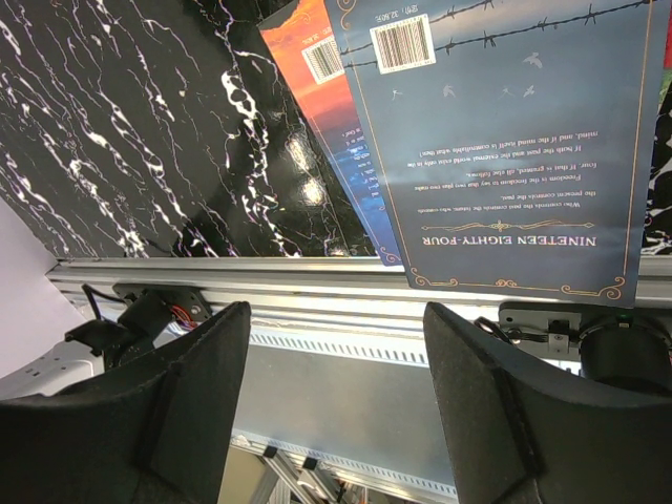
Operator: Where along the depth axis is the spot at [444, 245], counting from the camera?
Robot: 11.0 inches
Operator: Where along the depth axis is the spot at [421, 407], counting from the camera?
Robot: 22.4 inches
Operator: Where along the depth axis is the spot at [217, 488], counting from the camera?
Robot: 4.4 inches
